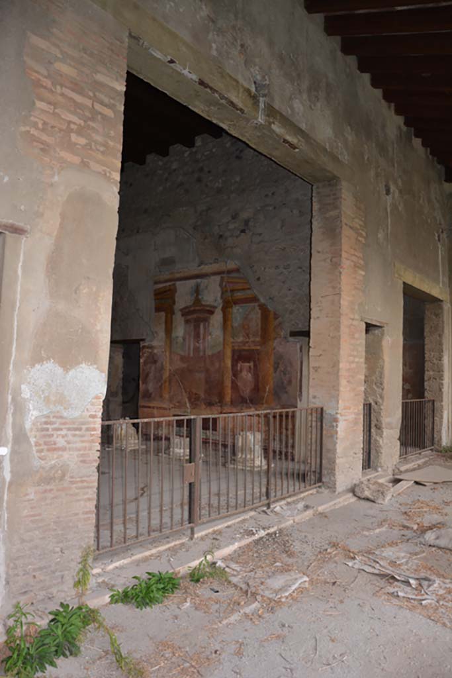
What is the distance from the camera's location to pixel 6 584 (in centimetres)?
340

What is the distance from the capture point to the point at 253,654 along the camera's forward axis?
3.25 metres

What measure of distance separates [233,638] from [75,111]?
375cm

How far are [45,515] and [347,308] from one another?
5.11 meters

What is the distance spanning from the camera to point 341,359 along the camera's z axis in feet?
23.8

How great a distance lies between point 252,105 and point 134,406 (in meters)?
8.45

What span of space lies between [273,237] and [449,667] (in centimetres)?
789

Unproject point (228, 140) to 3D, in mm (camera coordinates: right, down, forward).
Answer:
(54, -4080, 10969)

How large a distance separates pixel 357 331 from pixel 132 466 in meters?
4.08

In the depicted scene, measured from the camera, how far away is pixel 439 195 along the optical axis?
11461 millimetres

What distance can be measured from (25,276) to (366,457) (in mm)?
6740

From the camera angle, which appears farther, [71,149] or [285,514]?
[285,514]

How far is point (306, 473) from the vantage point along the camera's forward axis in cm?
710

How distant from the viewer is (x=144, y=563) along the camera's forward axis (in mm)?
4391

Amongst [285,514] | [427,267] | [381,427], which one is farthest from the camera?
[427,267]

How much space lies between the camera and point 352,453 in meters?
7.58

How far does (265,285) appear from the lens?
1009cm

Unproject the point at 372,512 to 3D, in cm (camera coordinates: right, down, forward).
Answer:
(181, 214, 655)

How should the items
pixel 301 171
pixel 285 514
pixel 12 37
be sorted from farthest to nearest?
1. pixel 301 171
2. pixel 285 514
3. pixel 12 37

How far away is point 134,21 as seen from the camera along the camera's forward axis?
167 inches

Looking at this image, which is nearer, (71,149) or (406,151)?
(71,149)

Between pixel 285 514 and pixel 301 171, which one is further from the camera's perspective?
pixel 301 171

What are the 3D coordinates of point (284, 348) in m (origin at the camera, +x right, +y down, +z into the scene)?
(1.08, 0.18, 9.76)
